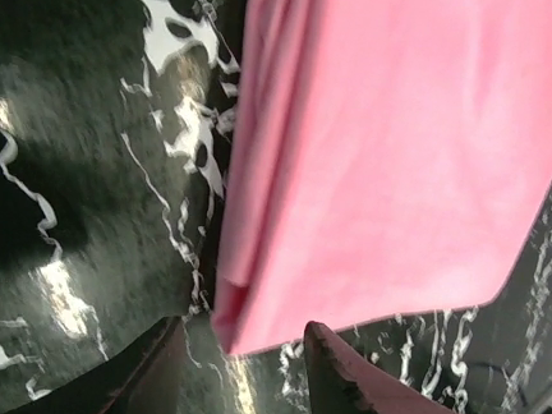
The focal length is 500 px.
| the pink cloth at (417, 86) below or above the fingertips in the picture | Above |
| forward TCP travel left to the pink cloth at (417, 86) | 10.4 centimeters |
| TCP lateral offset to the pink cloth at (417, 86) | Right: 6.9 centimeters |
